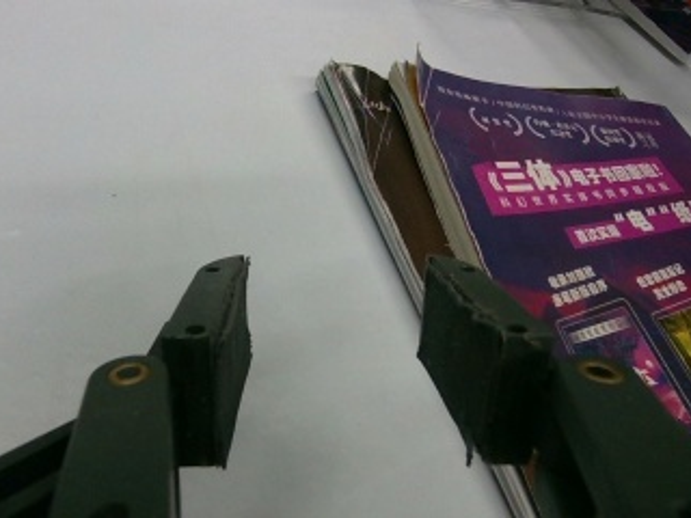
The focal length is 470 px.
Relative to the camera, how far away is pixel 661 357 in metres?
0.184

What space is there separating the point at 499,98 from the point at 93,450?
9.14 inches

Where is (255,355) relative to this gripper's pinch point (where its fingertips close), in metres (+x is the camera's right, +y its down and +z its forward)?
(-0.025, 0.021, 0.022)

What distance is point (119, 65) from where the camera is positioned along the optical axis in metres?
0.178

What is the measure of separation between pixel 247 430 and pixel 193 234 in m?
0.065

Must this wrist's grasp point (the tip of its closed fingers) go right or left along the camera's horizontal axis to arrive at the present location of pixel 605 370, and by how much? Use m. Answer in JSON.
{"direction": "right", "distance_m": 0.038}

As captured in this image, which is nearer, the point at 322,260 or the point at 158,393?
the point at 158,393

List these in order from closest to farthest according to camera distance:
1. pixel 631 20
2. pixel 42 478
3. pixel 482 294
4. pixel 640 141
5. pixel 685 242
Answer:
pixel 42 478 → pixel 482 294 → pixel 685 242 → pixel 640 141 → pixel 631 20

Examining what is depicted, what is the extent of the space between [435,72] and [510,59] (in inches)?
3.98

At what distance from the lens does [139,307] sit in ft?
0.427

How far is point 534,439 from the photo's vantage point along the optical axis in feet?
0.242

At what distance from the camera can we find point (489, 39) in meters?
0.298

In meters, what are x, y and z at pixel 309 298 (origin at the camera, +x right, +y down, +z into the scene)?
(-0.012, 0.013, 0.152)

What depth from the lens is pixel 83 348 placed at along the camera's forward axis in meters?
0.119

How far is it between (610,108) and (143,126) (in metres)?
0.246

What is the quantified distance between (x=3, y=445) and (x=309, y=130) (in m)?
0.150

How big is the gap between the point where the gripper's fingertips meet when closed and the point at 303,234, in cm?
5.6

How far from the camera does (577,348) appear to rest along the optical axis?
172 mm

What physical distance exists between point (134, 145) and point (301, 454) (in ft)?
0.385

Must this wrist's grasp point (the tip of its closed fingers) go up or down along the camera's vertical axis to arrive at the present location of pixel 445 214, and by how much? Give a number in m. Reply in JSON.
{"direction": "up", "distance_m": 0.024}

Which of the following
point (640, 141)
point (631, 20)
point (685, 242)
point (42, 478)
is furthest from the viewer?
point (631, 20)

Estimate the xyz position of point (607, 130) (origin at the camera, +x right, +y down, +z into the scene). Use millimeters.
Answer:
(137, -68, 259)

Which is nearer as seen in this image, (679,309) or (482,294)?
(482,294)

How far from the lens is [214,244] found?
5.91 inches

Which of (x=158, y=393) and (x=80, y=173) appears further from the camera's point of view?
(x=80, y=173)

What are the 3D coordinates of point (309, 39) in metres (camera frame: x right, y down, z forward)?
(-0.018, -0.109, 0.232)

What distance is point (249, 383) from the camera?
5.14 inches
